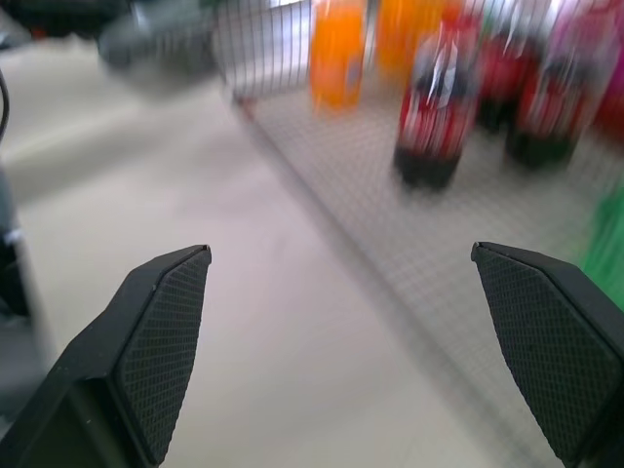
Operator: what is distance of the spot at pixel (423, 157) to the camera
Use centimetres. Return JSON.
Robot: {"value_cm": 34.9}
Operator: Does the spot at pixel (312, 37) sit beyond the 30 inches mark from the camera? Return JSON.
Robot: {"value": false}
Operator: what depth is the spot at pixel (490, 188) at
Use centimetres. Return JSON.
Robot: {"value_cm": 37.3}
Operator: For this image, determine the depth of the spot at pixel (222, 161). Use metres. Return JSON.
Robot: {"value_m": 0.414}
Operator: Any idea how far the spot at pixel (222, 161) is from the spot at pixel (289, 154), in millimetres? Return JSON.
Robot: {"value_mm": 72}
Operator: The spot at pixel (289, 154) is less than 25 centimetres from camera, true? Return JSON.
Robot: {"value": false}
